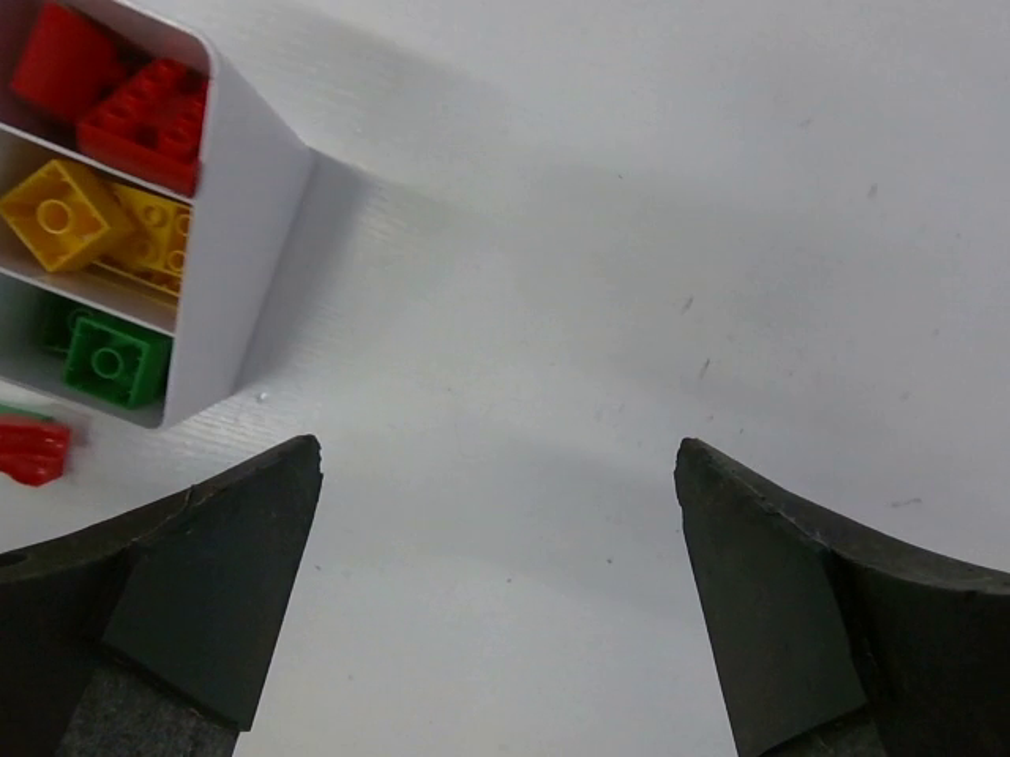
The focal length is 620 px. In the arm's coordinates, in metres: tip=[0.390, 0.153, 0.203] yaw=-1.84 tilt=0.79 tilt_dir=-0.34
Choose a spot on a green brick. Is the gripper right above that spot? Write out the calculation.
Green brick: pixel (117, 361)
Going straight down, the gripper lands at: (487, 377)
Gap right in the image ~ -0.167 m
Gap up in the image ~ 0.013 m
Image right, in the arm's axes = (cos(yaw), sin(yaw)) = (cos(-1.84), sin(-1.84)) = (-0.266, -0.964)
Image up, in the arm's axes = (-sin(yaw), cos(yaw)) = (0.964, -0.266)
Move = gap right * image right + gap up * image up = -0.167 * (-0.266, -0.964) + 0.013 * (0.964, -0.266) = (0.057, 0.158) m
New position = tip + move = (0.390, 0.153) + (0.057, 0.158) = (0.447, 0.311) m
Distance to move = sqrt(0.057**2 + 0.158**2) = 0.168 m
Lined up (within 0.02 m)? 0.168 >= 0.02, so no
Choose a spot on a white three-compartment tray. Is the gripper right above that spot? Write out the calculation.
White three-compartment tray: pixel (254, 161)
Going straight down, the gripper lands at: (487, 377)
Gap right in the image ~ -0.088 m
Gap up in the image ~ 0.091 m
Image right, in the arm's axes = (cos(yaw), sin(yaw)) = (cos(-1.84), sin(-1.84)) = (-0.266, -0.964)
Image up, in the arm's axes = (-sin(yaw), cos(yaw)) = (0.964, -0.266)
Move = gap right * image right + gap up * image up = -0.088 * (-0.266, -0.964) + 0.091 * (0.964, -0.266) = (0.111, 0.061) m
New position = tip + move = (0.390, 0.153) + (0.111, 0.061) = (0.501, 0.214) m
Distance to move = sqrt(0.111**2 + 0.061**2) = 0.127 m
Lined up (within 0.02 m)? 0.127 >= 0.02, so no
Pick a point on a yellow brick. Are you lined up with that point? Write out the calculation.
Yellow brick: pixel (65, 213)
Going straight down, the gripper lands at: (487, 377)
Gap right in the image ~ -0.170 m
Gap up in the image ~ 0.074 m
Image right, in the arm's axes = (cos(yaw), sin(yaw)) = (cos(-1.84), sin(-1.84)) = (-0.266, -0.964)
Image up, in the arm's axes = (-sin(yaw), cos(yaw)) = (0.964, -0.266)
Move = gap right * image right + gap up * image up = -0.170 * (-0.266, -0.964) + 0.074 * (0.964, -0.266) = (0.117, 0.144) m
New position = tip + move = (0.390, 0.153) + (0.117, 0.144) = (0.507, 0.297) m
Distance to move = sqrt(0.117**2 + 0.144**2) = 0.186 m
Lined up (within 0.02 m)? 0.186 >= 0.02, so no
